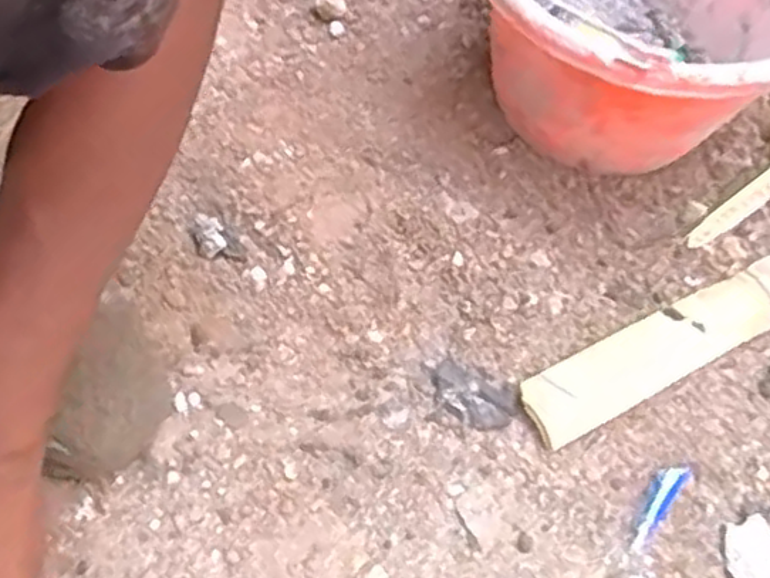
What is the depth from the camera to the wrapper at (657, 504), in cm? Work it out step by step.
Opposite edges: (683, 466), (631, 551)
Real size parallel to the image plane ≈ 5.7 cm
Size in the image = √((683 - 631)² + (551 - 466)²) = 100 px
Focal length ≈ 860 px
Distance from the camera = focal length · real size / size in the image = 860 · 5.7 / 100 = 49.0 cm
